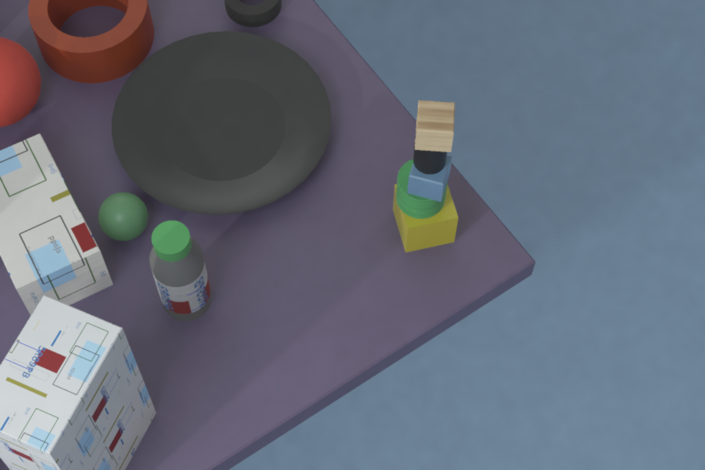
<question>The block located at column 435, row 125 and the plate located at column 221, row 123: distance in cm? Number only.</question>
<answer>27</answer>
<question>Find the depth of point column 549, row 21. Report lengths in cm. Number only.</question>
<answer>208</answer>
<question>Pick the farther one: point column 182, row 150 or the block located at column 435, row 125.</question>
<answer>point column 182, row 150</answer>
<question>Tell me the distance between the camera and the plate located at column 221, row 123. Report lengths in cm. Number only.</question>
<answer>113</answer>
<question>Point column 588, row 105 vs point column 152, row 204: is the first one nearer the camera?</question>
<answer>no</answer>
